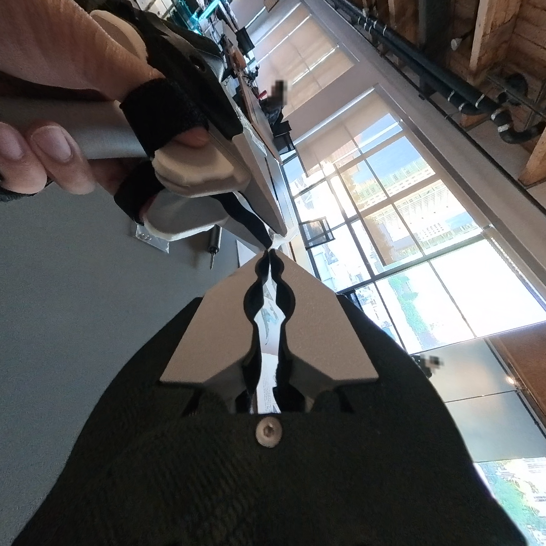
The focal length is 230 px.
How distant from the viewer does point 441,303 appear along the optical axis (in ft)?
10.142

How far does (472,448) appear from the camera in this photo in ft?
7.944

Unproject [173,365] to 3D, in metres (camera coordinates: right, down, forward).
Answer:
(-0.030, 0.028, 0.069)

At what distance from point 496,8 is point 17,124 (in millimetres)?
3963

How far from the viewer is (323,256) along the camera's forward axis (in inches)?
167.74

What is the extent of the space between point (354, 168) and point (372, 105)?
1.365m

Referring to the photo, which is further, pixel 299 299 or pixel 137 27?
pixel 137 27

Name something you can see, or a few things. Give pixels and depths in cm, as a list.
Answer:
- bag [280, 236]: 16.1 cm
- small screwdriver [214, 243]: 33.6 cm
- grey table [74, 295]: 17.0 cm

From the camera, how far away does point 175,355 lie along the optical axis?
2.82 inches

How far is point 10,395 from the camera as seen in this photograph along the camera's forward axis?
0.410 ft

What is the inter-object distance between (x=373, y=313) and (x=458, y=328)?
1013mm

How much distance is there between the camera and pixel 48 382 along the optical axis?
0.459ft

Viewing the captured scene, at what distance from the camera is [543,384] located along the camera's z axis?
2187mm

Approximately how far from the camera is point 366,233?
3.972 metres

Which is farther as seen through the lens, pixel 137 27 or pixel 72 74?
pixel 137 27

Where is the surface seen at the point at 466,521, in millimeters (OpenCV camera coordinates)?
(33, 42, 39)

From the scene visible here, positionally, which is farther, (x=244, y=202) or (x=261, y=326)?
(x=244, y=202)

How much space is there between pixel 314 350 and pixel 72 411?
0.168m
